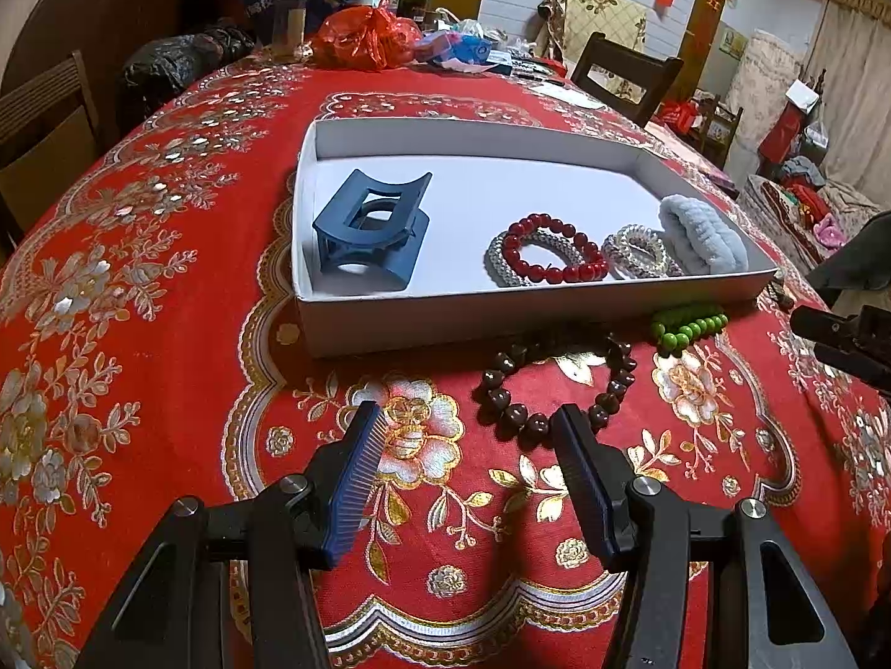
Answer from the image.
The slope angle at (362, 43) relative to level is 49°.
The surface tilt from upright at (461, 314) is 5°.
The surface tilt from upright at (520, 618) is 90°.
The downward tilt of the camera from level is 48°.
